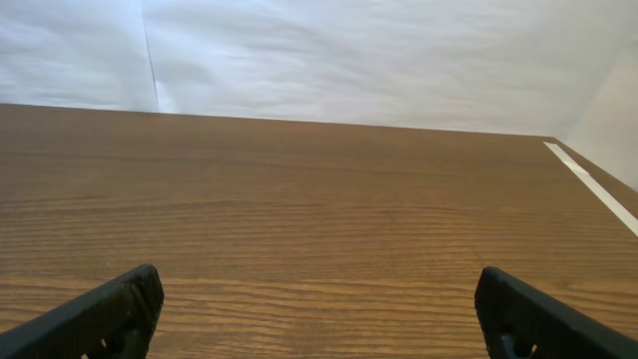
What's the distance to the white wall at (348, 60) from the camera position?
The camera is 58 centimeters from the white wall at (348, 60).
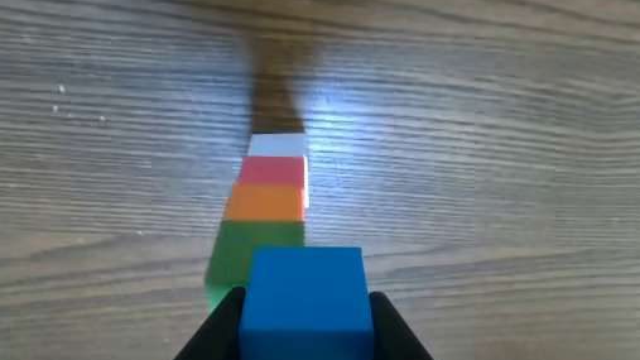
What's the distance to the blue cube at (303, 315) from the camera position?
The camera is 8 centimeters from the blue cube at (303, 315).
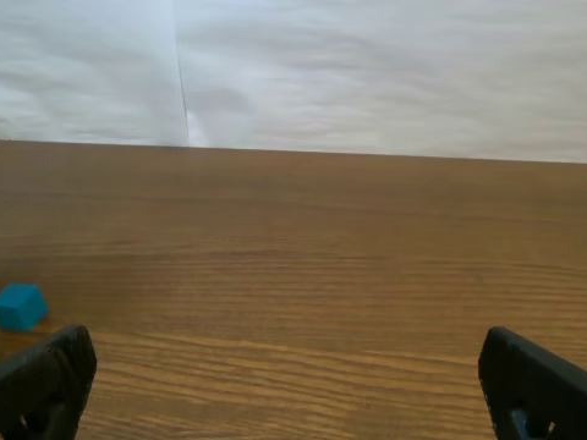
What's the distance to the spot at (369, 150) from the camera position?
The camera is 63 centimeters from the spot at (369, 150).
